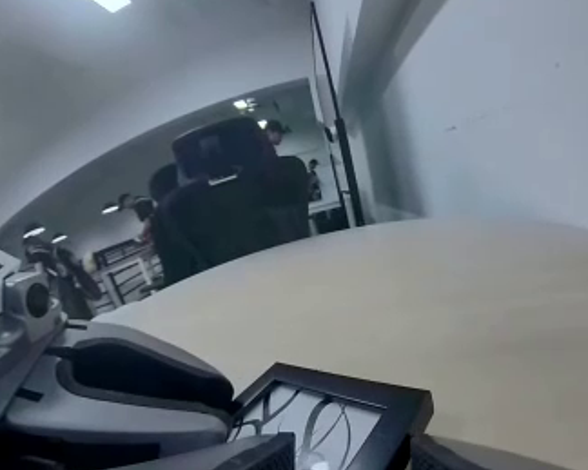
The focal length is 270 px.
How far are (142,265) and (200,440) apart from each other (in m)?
3.928

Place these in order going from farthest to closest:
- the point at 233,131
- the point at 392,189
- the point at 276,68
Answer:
1. the point at 276,68
2. the point at 392,189
3. the point at 233,131

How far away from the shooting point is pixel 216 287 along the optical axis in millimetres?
567

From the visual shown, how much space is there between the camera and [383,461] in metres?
0.081

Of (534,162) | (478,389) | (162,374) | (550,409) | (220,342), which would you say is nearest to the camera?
(550,409)

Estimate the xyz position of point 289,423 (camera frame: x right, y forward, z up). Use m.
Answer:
(-0.005, 0.114, -0.091)

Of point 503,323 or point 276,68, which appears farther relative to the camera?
point 276,68

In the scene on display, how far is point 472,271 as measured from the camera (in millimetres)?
282

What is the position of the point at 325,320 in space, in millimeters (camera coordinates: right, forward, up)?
(32, 275, -89)

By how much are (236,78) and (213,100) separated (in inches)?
14.42

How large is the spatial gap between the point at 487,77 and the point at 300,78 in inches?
118.65

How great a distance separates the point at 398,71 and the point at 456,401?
1.322m

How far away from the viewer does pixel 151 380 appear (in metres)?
0.145

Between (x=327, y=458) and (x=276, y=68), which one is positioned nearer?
(x=327, y=458)

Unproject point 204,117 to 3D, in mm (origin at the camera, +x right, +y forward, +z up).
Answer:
(-1138, 3479, 1509)

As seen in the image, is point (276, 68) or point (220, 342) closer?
point (220, 342)

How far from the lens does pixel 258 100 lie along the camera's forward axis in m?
3.416

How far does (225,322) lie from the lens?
1.171 feet

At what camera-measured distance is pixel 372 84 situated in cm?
157.8

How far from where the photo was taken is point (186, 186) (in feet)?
3.082

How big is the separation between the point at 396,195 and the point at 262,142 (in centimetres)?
100.9

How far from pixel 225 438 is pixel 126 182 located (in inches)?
176.55

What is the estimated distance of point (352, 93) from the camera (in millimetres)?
1851
